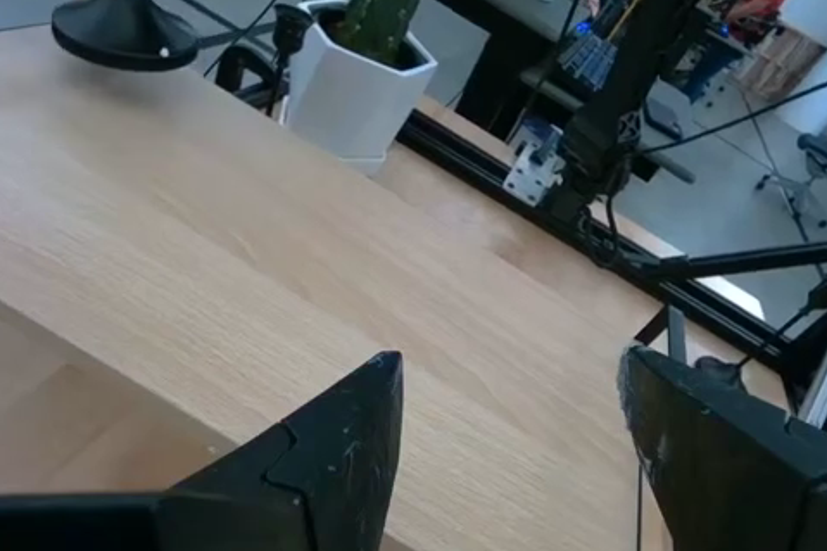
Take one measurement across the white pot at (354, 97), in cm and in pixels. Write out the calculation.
Actual size ~ 12.1 cm
Opposite edges: (299, 52), (409, 115)
Size in the image = sqrt((409 - 299)**2 + (115 - 52)**2) = 127 px
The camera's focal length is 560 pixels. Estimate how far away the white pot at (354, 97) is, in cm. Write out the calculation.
Distance = focal length * actual size / size in the image = 560 * 12.1 / 127 = 53.4 cm
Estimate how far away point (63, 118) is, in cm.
26.7
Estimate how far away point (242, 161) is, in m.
0.31
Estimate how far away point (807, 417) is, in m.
0.65
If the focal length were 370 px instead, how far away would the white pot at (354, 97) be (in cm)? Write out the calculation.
Distance = focal length * actual size / size in the image = 370 * 12.1 / 127 = 35.3 cm
